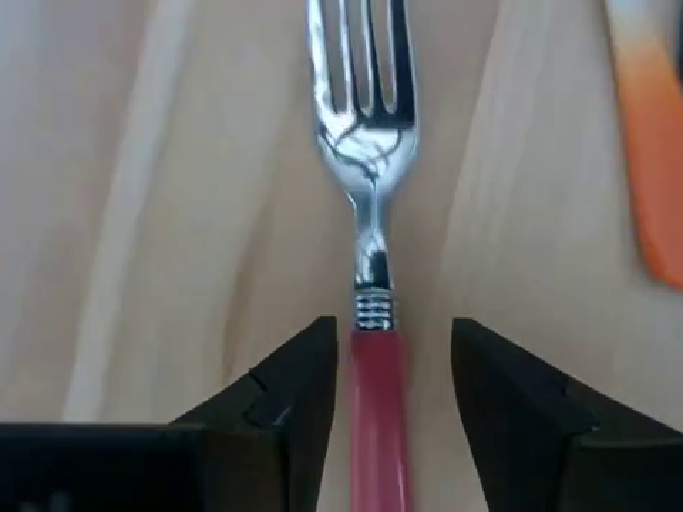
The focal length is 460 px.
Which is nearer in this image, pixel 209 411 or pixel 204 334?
pixel 209 411

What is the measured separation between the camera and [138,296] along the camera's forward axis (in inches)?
5.56

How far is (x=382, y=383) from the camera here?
0.384 ft

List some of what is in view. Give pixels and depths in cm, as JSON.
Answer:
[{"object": "fork", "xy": [372, 158], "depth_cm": 12.1}, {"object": "orange handle", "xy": [676, 184], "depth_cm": 11.3}, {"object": "red handle", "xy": [380, 411], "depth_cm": 11.7}]

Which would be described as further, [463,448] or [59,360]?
[59,360]

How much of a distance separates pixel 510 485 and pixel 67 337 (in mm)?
134

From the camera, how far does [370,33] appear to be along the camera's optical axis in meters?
0.123

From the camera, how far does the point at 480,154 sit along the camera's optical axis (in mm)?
125

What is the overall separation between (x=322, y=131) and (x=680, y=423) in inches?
4.76

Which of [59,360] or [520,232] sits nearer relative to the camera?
[520,232]

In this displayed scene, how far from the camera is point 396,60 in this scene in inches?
4.79

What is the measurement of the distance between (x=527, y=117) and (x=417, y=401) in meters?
0.083

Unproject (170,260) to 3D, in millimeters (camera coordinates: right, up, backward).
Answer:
(-52, -2, -140)

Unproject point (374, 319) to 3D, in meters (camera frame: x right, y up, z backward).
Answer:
(0.009, -0.016, -0.119)

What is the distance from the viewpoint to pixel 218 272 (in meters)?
0.137

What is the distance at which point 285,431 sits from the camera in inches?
2.35

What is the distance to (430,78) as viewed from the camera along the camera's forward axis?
12.8cm
